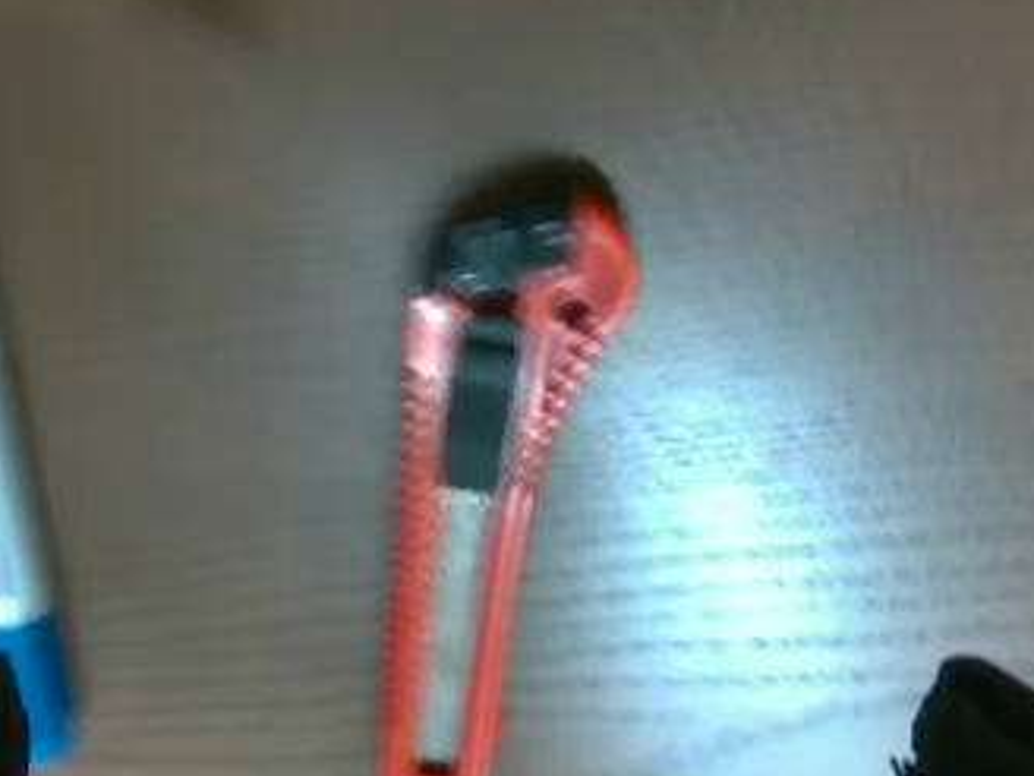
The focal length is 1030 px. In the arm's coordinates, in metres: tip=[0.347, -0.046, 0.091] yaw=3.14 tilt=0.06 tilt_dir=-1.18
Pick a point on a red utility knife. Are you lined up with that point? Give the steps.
Red utility knife: pixel (531, 279)
Spot straight below the gripper: (466, 348)
Error right in the picture ≈ 0.011 m
Error up in the picture ≈ 0.012 m
Picture right, in the arm's axes = (cos(yaw), sin(yaw)) = (cos(3.14), sin(3.14)) = (-1.000, 0.002)
Picture up, in the arm's axes = (-sin(yaw), cos(yaw)) = (-0.002, -1.000)
Move = error right × picture right + error up × picture up = 0.011 × (-1.000, 0.002) + 0.012 × (-0.002, -1.000) = (-0.011, -0.012) m
Target = tip + move = (0.347, -0.046) + (-0.011, -0.012) = (0.336, -0.058) m
Length of the move = √((-0.011)² + (-0.012)²) = 0.016 m
Lined up (within 0.02 m)? 0.016 < 0.02, so yes
